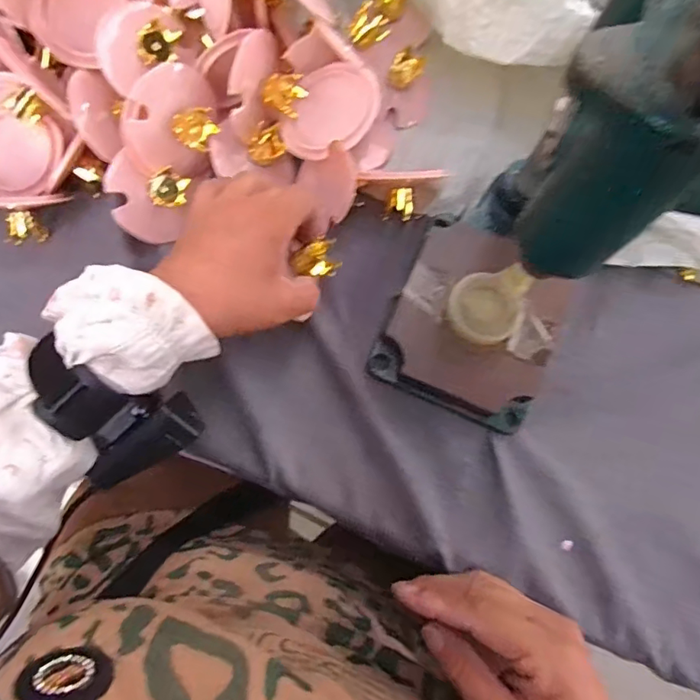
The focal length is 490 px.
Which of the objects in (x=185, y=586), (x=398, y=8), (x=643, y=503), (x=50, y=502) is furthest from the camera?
(x=398, y=8)

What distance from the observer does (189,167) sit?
1.193 ft

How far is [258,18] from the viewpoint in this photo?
354mm

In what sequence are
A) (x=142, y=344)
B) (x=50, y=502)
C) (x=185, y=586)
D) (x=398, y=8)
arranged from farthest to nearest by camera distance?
(x=398, y=8)
(x=185, y=586)
(x=50, y=502)
(x=142, y=344)

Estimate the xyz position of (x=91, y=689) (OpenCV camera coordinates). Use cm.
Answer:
(-10.6, 13.9, 19.5)

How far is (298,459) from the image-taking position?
13.74 inches

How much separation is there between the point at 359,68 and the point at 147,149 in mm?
165

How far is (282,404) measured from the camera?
1.176 feet

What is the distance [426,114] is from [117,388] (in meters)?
0.35

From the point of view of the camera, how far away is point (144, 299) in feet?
0.81

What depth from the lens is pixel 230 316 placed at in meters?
0.27

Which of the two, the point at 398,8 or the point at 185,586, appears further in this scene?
the point at 398,8

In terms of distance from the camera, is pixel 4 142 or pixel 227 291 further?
pixel 4 142

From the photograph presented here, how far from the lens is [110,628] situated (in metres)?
0.23

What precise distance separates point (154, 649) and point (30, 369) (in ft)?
0.50

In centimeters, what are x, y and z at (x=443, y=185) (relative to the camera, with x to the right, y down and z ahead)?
(7.7, -13.9, 41.4)

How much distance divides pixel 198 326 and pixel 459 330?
0.18 metres

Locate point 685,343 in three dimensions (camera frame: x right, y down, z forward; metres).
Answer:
(0.257, -0.006, 0.404)

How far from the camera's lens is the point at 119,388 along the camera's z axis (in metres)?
0.25

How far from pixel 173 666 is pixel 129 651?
2.1 centimetres

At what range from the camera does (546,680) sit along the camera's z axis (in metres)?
0.25

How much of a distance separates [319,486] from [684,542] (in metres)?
0.26

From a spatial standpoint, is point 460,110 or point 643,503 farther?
point 460,110
